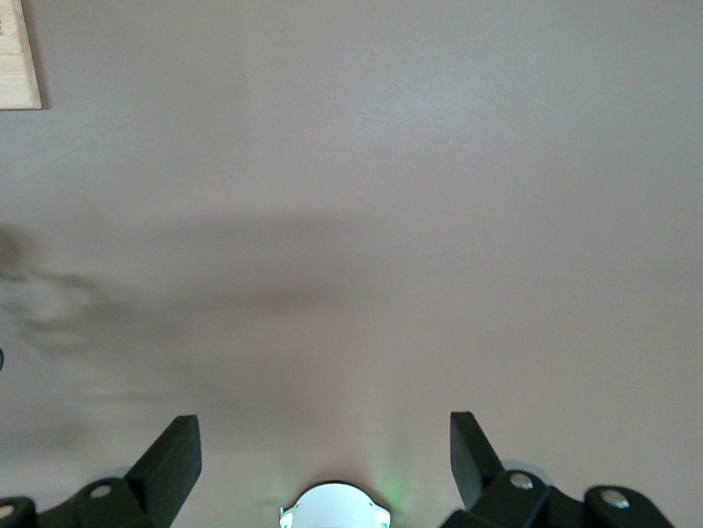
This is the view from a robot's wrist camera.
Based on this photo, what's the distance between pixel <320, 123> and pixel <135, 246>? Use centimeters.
roughly 31.7 centimeters
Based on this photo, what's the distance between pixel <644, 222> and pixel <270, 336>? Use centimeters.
roughly 56.6 centimeters
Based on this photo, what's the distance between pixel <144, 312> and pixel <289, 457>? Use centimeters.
roughly 32.6 centimeters
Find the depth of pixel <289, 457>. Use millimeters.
That's 695 millimeters.
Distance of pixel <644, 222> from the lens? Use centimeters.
Depth: 59.9 centimeters.
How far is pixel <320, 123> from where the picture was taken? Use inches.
The depth is 22.3 inches.
